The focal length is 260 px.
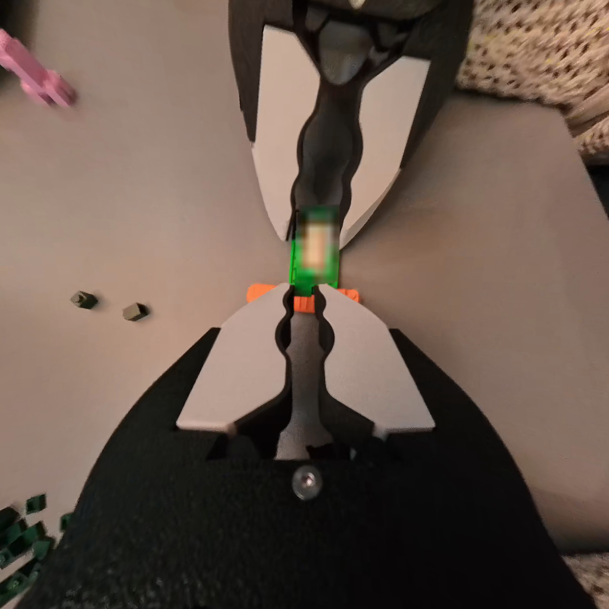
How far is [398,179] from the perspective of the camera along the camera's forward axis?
7.42 inches

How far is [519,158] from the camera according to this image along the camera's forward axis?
0.191 m

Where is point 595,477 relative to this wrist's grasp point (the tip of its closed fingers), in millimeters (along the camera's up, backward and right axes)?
(-110, -5, 170)

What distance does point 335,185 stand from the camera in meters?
0.188

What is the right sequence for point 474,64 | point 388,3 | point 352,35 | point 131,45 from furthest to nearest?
point 131,45
point 474,64
point 352,35
point 388,3

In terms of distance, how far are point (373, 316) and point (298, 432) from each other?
3.79 inches

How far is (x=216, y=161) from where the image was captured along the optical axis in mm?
192

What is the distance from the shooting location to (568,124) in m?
0.214

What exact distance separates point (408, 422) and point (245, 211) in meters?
0.169

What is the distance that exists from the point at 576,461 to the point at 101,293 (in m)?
0.316

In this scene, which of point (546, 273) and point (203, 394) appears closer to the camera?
point (203, 394)

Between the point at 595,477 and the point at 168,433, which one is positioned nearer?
the point at 168,433

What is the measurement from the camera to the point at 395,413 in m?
0.067

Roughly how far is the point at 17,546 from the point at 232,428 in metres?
0.187

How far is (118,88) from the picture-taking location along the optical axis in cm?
20.4

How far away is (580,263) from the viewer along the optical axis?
175 millimetres

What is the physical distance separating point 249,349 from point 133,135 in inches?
8.44

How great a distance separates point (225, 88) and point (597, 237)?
0.297 metres

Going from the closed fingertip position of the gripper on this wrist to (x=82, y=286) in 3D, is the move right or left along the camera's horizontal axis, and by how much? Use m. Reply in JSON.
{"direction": "left", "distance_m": 0.151}

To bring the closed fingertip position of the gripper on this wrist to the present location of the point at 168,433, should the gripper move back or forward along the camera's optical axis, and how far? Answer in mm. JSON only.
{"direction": "back", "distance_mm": 83}

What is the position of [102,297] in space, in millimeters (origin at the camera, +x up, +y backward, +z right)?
(5, -172, -137)

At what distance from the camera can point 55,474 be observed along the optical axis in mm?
151

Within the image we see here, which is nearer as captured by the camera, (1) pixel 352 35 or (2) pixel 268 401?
(2) pixel 268 401

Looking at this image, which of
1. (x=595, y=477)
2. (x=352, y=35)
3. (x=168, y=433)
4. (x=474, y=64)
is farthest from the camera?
(x=474, y=64)

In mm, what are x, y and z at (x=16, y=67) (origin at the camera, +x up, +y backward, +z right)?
(161, -173, -195)

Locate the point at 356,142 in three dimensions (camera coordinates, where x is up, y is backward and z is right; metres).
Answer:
(0.085, -0.134, 0.027)

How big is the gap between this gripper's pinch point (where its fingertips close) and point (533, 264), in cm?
16.2
